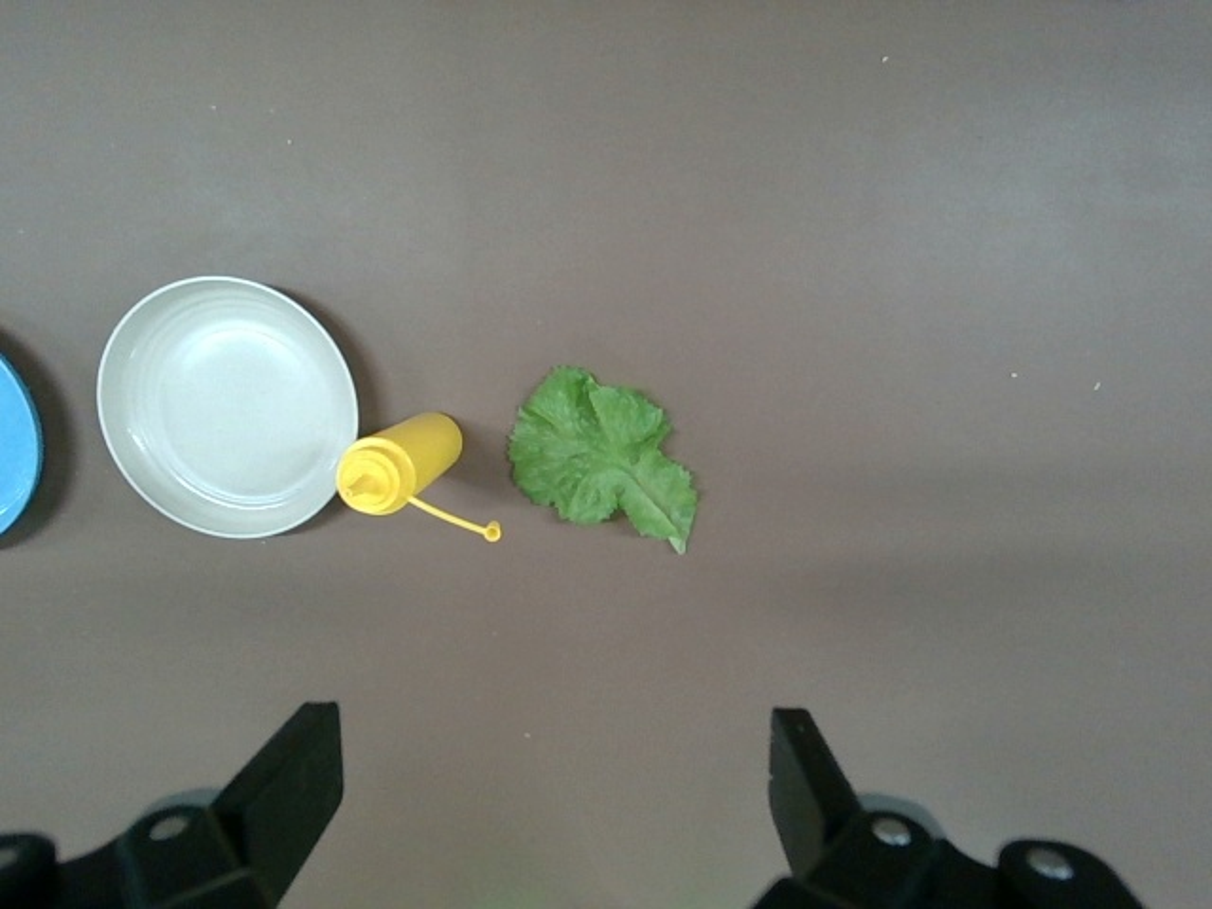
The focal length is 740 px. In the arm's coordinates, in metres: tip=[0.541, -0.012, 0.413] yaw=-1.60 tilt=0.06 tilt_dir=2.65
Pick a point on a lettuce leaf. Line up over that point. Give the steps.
Lettuce leaf: at (588, 459)
Where the gripper would land: (605, 447)
Offset right in the picture ≈ -0.013 m
Offset up in the picture ≈ -0.009 m
Picture right, in the arm's axes = (cos(yaw), sin(yaw)) = (cos(-1.60), sin(-1.60)) = (-0.029, -1.000)
Picture up, in the arm's axes = (-sin(yaw), cos(yaw)) = (1.000, -0.029)
Move = offset right × picture right + offset up × picture up = -0.013 × (-0.029, -1.000) + (-0.009) × (1.000, -0.029) = (-0.009, 0.013) m
Target = tip + move = (0.541, -0.012) + (-0.009, 0.013) = (0.532, 0.001) m
Distance to move = √((-0.009)² + 0.013²) = 0.016 m
Lined up to begin with (within 0.02 m)? 0.016 < 0.02, so yes
